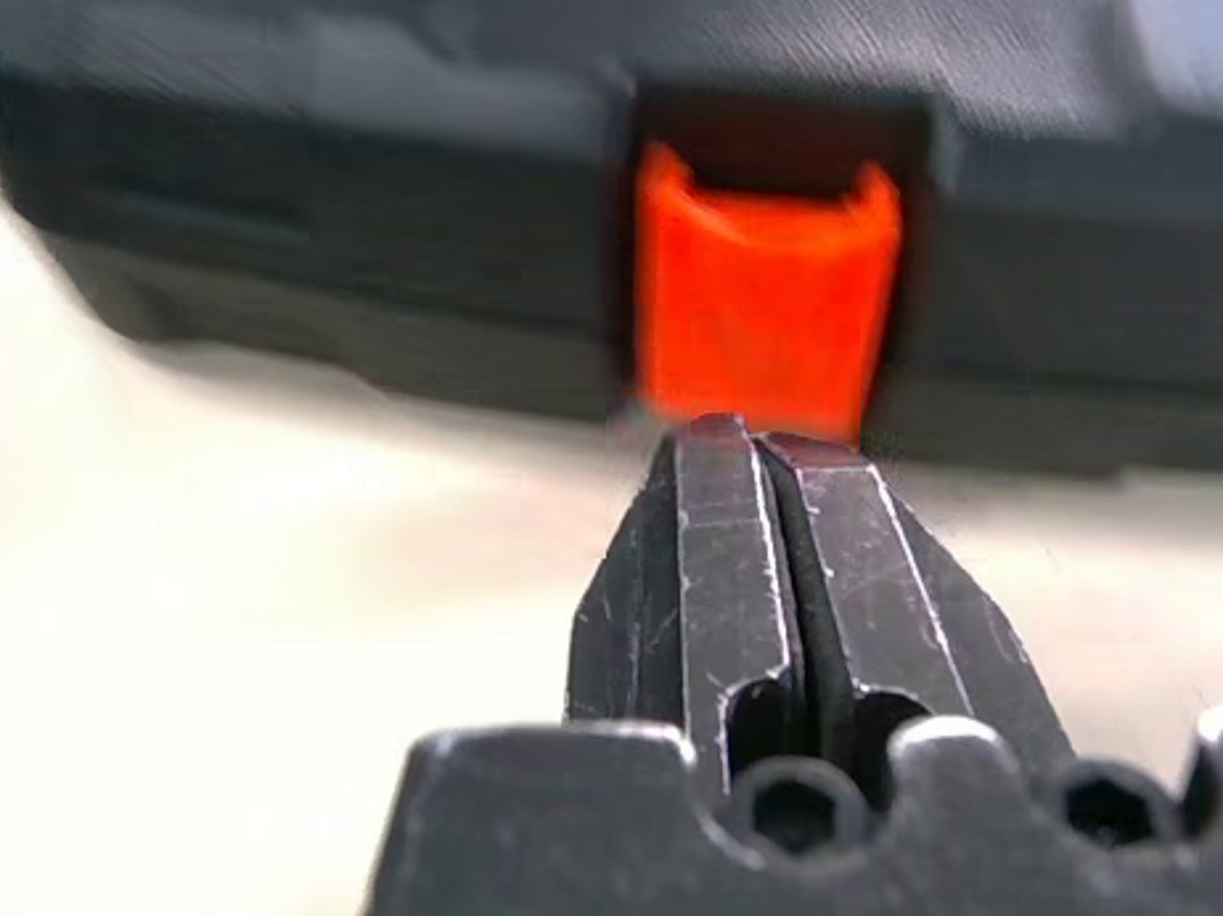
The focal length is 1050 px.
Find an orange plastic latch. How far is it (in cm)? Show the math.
Position in the image: (763, 292)
Endpoints: (636, 283), (887, 305)
Size in pixels = √((887 - 636)² + (305 - 283)²) = 252 px
True size ≈ 3.0 cm
Depth = focal length × true size / size in pixels = 1050 × 3.0 / 252 = 12.5 cm
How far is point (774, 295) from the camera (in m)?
0.12
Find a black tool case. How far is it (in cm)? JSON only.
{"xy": [316, 72], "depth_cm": 11.6}
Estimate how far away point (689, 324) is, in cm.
12.5
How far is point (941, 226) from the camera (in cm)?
11.2
